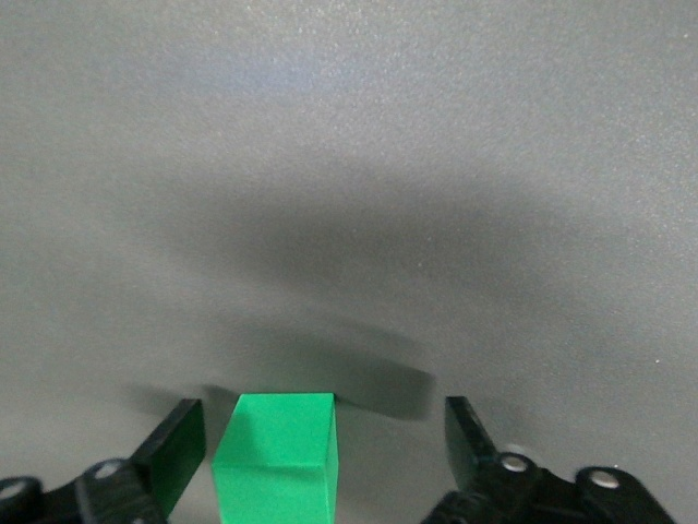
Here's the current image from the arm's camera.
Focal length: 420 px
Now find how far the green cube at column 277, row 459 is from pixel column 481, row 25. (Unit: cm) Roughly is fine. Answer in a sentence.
Pixel column 481, row 25 and the green cube at column 277, row 459 are 14 cm apart.
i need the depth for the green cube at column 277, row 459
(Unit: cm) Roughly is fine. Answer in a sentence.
Seen from the camera, the green cube at column 277, row 459 lies at a depth of 13 cm.
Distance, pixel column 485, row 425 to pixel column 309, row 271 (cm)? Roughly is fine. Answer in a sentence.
The segment joining pixel column 485, row 425 and pixel column 309, row 271 has a length of 9 cm.
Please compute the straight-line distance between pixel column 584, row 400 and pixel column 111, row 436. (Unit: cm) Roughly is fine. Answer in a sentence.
The vector from pixel column 584, row 400 to pixel column 111, row 436 has a length of 18 cm.
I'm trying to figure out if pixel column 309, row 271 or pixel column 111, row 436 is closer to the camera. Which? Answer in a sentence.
Looking at pixel column 309, row 271 and pixel column 111, row 436, what sits nearer the lens is pixel column 309, row 271.
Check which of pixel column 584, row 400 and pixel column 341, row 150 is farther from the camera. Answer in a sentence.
Of pixel column 584, row 400 and pixel column 341, row 150, the one with the larger depth is pixel column 584, row 400.
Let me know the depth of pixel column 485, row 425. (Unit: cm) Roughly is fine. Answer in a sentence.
From where the picture was taken, pixel column 485, row 425 is about 15 cm away.
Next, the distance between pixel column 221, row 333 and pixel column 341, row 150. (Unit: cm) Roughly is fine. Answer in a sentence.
From pixel column 221, row 333 to pixel column 341, row 150 it is 7 cm.
